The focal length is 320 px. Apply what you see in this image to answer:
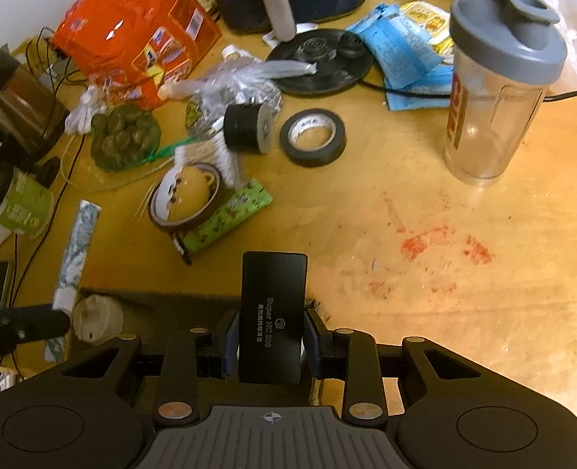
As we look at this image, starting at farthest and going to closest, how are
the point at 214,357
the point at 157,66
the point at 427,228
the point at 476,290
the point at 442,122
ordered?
the point at 157,66 > the point at 442,122 > the point at 427,228 > the point at 476,290 > the point at 214,357

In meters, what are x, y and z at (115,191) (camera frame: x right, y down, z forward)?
(-0.246, -0.063, 0.414)

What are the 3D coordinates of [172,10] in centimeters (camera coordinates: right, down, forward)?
(-16.4, -32.9, 36.9)

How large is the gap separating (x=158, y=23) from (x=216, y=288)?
371mm

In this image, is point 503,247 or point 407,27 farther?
point 407,27

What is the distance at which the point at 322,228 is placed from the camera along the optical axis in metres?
0.313

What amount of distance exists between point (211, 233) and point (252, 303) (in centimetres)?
19.8

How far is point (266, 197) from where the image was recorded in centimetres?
33.2

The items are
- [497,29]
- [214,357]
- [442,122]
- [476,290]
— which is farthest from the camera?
[442,122]

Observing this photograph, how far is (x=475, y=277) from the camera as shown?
256 millimetres

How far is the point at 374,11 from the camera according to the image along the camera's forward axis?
0.395m

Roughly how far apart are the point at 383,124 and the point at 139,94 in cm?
36.0

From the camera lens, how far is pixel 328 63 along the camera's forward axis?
0.371 metres

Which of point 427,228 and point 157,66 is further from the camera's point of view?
point 157,66

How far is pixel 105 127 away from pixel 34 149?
0.932 feet

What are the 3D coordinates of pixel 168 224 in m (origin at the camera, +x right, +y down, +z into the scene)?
(-0.116, -0.010, 0.300)

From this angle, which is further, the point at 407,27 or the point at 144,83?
the point at 144,83

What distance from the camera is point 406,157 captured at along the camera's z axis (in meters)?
0.319

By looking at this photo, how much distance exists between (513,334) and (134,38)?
54.6 centimetres

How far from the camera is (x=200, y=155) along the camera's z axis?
36.3 cm

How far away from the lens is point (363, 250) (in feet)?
0.965

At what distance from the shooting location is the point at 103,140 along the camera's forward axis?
0.408 metres

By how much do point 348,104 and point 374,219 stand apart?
157 mm
